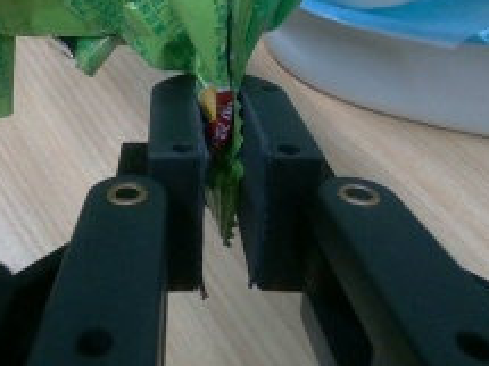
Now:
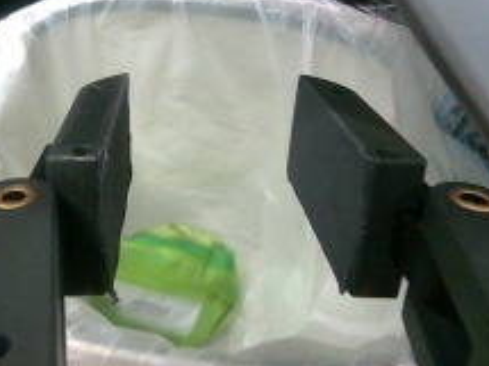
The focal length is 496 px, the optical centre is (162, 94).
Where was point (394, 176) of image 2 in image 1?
on the gripper
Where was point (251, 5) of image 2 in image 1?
out of view
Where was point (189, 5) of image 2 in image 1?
out of view
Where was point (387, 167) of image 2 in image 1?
on the gripper
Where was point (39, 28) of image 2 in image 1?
out of view
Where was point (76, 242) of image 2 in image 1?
on the gripper
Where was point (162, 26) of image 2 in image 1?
out of view
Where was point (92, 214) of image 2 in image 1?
on the gripper
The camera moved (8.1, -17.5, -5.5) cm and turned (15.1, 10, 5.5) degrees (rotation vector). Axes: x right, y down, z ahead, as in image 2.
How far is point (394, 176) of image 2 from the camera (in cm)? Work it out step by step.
Match in image 1: it moves with the camera, so can't triangulate
Depth by eye ≈ 7.4 cm
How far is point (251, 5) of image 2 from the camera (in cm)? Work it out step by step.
Match in image 1: out of view, so can't triangulate
Depth by eye ≈ 25.1 cm
